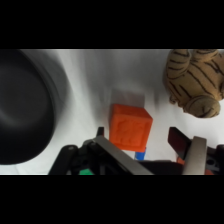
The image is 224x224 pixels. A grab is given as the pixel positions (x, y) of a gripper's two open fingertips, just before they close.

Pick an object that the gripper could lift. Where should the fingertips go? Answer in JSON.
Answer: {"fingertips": [[103, 118], [152, 127]]}

